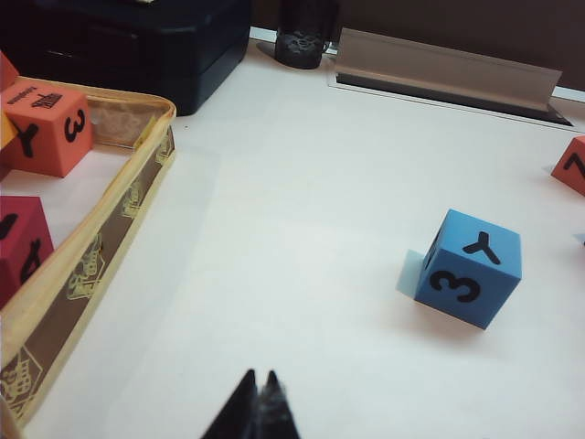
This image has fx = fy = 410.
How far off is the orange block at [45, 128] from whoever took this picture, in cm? ~30.1 cm
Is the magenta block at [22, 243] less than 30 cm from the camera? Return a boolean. true
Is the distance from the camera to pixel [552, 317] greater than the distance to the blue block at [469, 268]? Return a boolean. true
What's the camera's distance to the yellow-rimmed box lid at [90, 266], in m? ~0.236 m
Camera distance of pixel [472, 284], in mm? ~265 mm
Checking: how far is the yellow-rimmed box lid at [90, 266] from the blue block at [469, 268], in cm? ~22.5 cm
